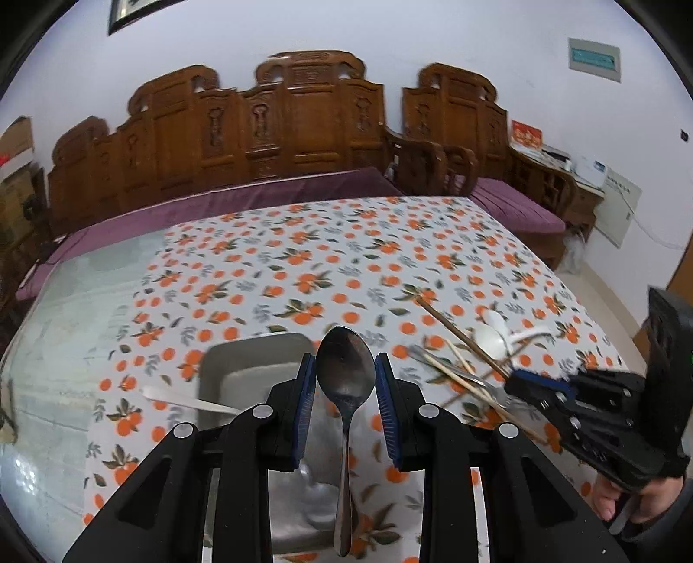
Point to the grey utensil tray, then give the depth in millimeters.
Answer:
(243,360), 278 millimeters

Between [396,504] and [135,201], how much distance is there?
1.555m

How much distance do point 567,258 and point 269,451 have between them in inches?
75.12

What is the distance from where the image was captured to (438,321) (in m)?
0.351

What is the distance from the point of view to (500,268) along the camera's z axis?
451mm

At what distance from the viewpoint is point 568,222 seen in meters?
1.144

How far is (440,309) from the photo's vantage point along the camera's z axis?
1.212 ft

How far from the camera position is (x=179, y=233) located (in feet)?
1.778

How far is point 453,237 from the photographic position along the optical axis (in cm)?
52.7

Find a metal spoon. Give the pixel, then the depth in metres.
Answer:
(345, 377), 0.121 metres

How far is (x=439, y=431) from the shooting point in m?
0.068

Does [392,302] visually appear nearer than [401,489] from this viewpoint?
No

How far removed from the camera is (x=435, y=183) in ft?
2.441

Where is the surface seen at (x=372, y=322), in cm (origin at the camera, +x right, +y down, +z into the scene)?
(3.5, 3.7, 35.1)

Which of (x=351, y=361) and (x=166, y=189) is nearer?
(x=351, y=361)

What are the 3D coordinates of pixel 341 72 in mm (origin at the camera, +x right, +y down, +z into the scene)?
(-23, -1068, 954)

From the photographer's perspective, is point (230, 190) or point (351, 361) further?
point (230, 190)

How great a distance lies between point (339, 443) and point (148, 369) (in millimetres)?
268

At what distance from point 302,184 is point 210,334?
0.888 meters
